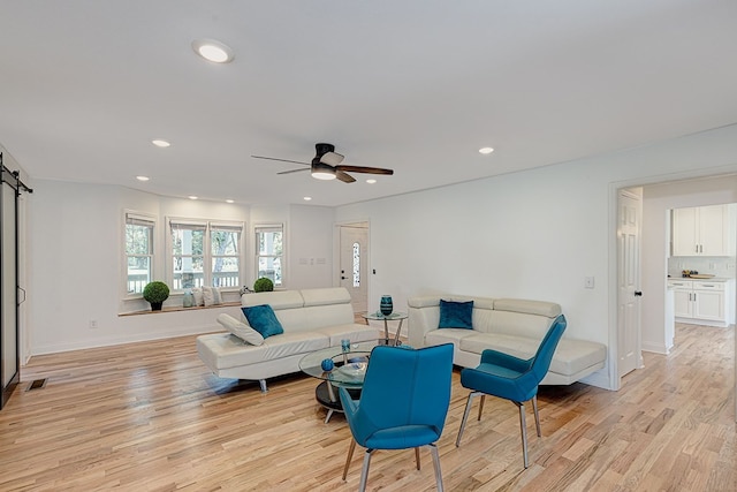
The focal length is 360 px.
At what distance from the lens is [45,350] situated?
17.0 ft

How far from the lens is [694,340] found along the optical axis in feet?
19.0

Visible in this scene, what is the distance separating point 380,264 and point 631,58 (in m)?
5.16

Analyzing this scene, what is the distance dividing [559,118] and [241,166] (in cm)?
335

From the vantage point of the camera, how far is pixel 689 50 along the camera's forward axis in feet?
6.19

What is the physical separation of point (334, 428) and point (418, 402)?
54.4 inches

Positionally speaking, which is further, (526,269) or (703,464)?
(526,269)

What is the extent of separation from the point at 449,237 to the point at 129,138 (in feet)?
13.8

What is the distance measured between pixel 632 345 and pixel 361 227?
5496mm

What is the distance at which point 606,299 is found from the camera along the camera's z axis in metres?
3.89

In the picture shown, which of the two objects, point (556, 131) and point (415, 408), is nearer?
point (415, 408)

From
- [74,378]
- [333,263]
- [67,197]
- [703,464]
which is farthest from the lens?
[333,263]

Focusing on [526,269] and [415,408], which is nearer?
[415,408]

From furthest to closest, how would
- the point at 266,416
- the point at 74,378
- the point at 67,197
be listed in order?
the point at 67,197 → the point at 74,378 → the point at 266,416

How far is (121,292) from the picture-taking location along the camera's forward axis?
581cm

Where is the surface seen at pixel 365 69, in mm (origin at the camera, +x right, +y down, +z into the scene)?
(-16, -1004, 2068)

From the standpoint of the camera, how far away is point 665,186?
16.0 feet

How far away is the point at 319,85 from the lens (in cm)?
226

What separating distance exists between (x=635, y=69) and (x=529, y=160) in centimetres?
206

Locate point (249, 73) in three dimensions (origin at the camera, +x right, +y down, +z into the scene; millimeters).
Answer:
(-687, -996, 2094)

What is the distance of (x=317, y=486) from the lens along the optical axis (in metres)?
2.27

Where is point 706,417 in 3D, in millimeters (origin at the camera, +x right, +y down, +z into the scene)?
(2942, 1494, 3160)

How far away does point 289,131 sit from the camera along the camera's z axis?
3094mm
